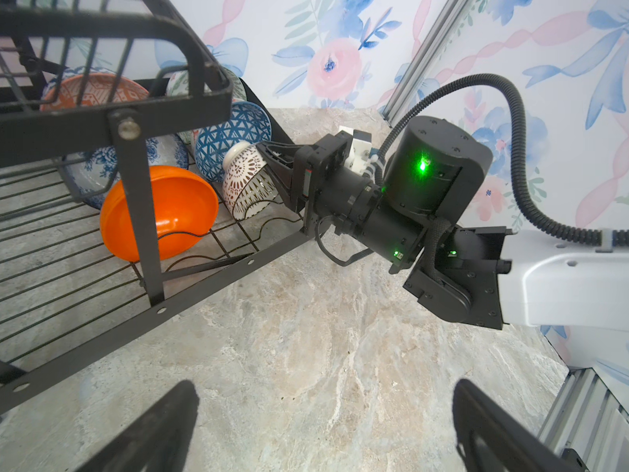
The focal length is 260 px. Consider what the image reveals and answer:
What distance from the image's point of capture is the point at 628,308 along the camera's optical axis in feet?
0.514

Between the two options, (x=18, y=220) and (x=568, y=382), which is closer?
(x=18, y=220)

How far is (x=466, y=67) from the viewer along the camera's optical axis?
0.597 metres

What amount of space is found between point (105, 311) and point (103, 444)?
0.113 m

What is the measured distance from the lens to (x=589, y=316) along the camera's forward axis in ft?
0.561

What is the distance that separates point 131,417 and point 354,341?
255 mm

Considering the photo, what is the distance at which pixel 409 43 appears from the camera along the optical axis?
62.3 cm

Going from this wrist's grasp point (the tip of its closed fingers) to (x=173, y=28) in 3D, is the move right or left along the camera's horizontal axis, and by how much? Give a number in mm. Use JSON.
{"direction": "left", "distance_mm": 55}

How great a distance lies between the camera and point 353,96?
67.0 centimetres

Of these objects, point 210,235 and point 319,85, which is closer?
point 210,235

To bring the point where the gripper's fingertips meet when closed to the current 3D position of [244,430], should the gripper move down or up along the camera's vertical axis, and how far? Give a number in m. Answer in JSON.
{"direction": "down", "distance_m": 0.135}

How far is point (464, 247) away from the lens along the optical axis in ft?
0.752

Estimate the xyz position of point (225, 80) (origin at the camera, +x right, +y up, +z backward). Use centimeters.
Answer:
(-4.5, 7.4, -13.8)

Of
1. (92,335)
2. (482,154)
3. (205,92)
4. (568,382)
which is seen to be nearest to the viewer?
(205,92)

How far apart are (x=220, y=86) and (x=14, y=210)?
31.6cm

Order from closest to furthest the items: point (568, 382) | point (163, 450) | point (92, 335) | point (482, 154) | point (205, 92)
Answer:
point (163, 450)
point (205, 92)
point (482, 154)
point (92, 335)
point (568, 382)

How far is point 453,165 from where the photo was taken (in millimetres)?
181

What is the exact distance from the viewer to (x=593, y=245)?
0.165m

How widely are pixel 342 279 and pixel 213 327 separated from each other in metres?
0.192

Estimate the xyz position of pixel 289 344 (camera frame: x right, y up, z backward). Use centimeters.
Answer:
(-3.1, -12.9, -33.1)

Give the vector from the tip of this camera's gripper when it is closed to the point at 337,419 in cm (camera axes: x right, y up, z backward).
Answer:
(2.4, -15.0, -21.4)

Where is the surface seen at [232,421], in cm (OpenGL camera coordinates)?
(-8.4, -18.0, -27.2)

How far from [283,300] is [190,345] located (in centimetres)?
11.8

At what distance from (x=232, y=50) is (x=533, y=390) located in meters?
0.746

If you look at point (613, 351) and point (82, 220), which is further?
point (613, 351)

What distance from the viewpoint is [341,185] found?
0.262 m

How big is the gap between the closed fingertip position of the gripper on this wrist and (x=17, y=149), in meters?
0.133
